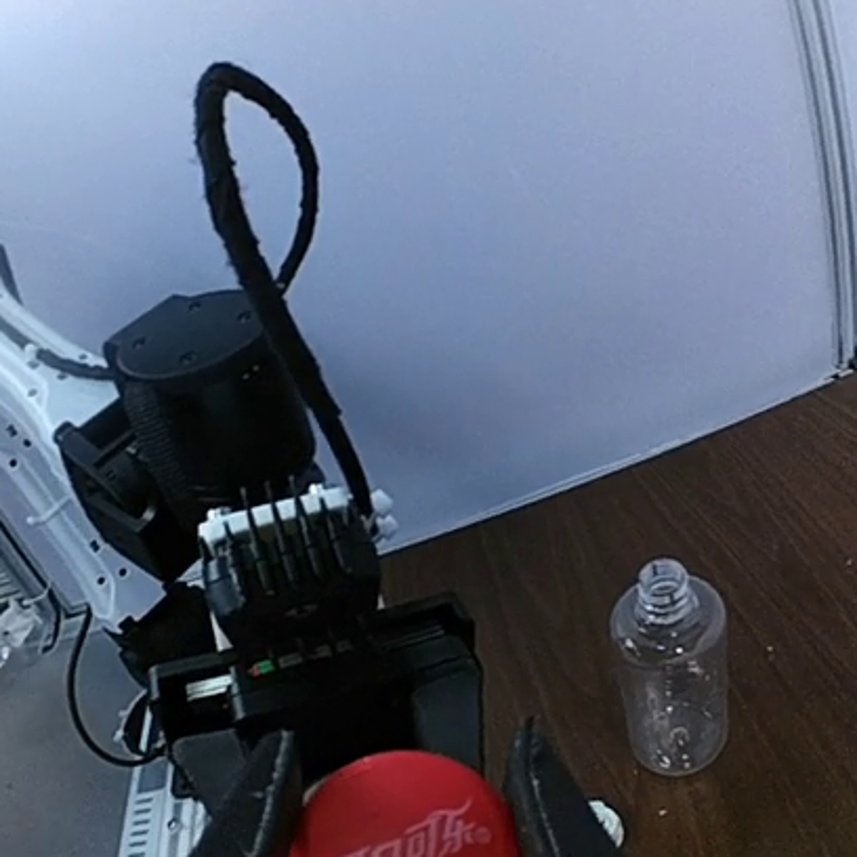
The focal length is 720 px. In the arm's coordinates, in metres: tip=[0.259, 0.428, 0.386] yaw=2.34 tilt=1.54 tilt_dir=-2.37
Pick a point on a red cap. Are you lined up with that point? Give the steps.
Red cap: at (402, 824)
Spot straight below the gripper: (402, 772)
Error right in the image ≈ 0.002 m
Error up in the image ≈ -0.013 m
Image right, in the arm's axes = (cos(yaw), sin(yaw)) = (cos(2.34), sin(2.34)) = (-0.696, 0.718)
Image up, in the arm's axes = (-sin(yaw), cos(yaw)) = (-0.718, -0.696)
Move = error right × image right + error up × image up = 0.002 × (-0.696, 0.718) + (-0.013) × (-0.718, -0.696) = (0.008, 0.010) m
Goal = tip + move = (0.259, 0.428) + (0.008, 0.010) = (0.267, 0.438) m
Distance to move = √(0.008² + 0.010²) = 0.013 m
Lined up (within 0.02 m)? 0.013 < 0.02, so yes
